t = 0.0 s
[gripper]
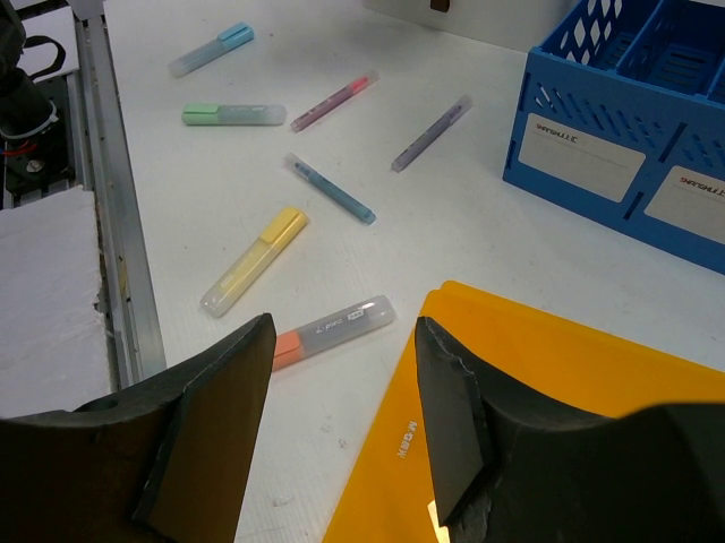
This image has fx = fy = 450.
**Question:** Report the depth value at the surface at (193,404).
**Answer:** approximately 80 mm

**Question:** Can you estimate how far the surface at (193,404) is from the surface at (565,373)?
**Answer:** approximately 288 mm

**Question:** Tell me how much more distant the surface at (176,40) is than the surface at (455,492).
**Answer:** approximately 514 mm

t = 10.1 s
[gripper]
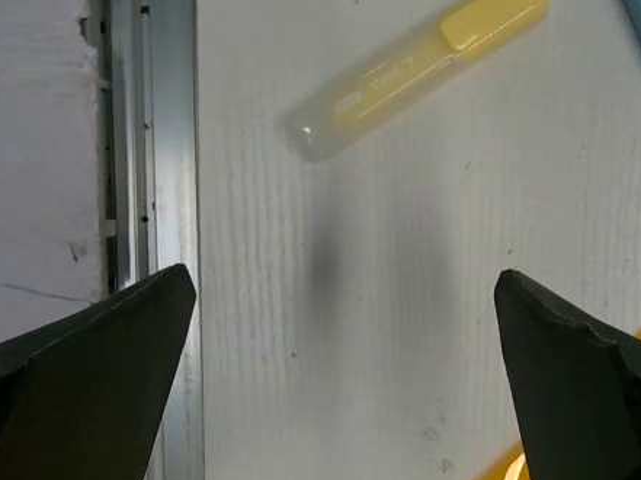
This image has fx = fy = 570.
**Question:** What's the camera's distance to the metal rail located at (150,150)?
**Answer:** approximately 261 mm

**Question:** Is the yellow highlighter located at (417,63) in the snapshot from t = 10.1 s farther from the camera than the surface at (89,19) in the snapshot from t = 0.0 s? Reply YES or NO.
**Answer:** NO

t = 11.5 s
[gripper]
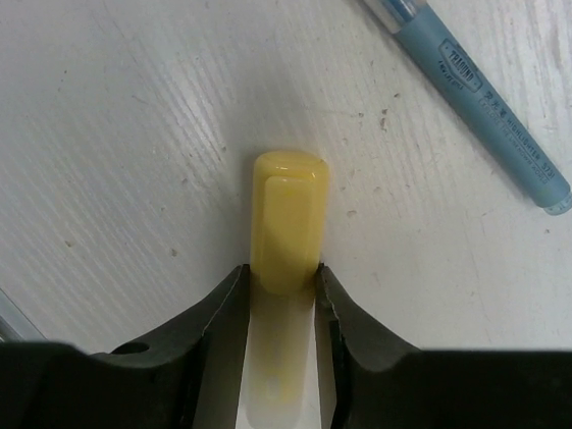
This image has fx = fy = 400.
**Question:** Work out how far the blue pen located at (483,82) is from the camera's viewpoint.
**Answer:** approximately 114 mm

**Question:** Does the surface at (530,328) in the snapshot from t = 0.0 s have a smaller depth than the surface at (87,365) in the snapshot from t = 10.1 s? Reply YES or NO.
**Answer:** NO

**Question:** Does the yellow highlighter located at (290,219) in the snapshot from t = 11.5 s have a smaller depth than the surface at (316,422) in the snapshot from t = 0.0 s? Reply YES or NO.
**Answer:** YES

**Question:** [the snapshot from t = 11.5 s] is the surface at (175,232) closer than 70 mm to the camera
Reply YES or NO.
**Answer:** NO

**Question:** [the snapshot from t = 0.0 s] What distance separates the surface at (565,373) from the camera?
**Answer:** approximately 307 mm

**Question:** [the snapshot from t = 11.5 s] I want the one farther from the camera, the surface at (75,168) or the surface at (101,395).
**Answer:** the surface at (75,168)

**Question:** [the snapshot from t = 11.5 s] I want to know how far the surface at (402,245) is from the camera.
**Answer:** approximately 141 mm

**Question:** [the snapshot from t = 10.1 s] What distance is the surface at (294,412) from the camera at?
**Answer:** approximately 253 mm

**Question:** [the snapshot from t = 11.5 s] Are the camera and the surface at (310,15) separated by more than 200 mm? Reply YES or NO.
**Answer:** NO

